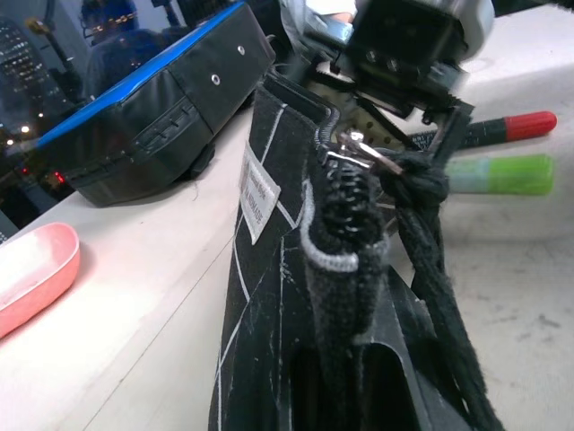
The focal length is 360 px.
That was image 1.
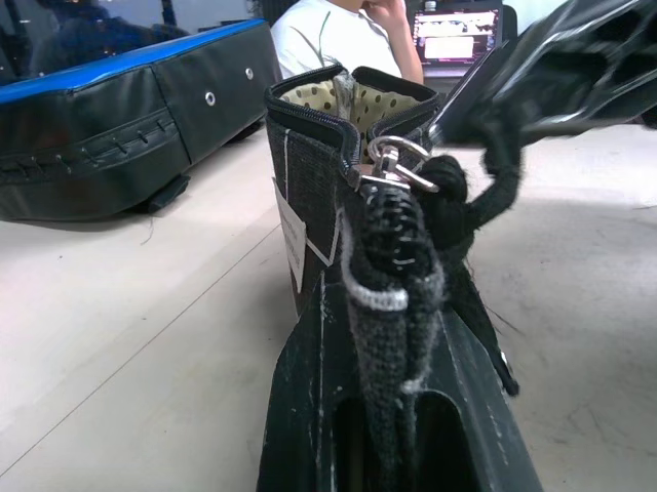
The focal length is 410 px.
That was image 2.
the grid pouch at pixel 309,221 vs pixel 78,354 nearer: grid pouch at pixel 309,221
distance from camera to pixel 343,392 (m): 0.060
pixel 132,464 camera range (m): 0.160
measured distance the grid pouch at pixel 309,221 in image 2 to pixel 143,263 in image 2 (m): 0.220
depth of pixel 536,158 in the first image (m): 0.229
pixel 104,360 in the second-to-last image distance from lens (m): 0.240
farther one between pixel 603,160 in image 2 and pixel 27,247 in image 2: pixel 603,160 in image 2
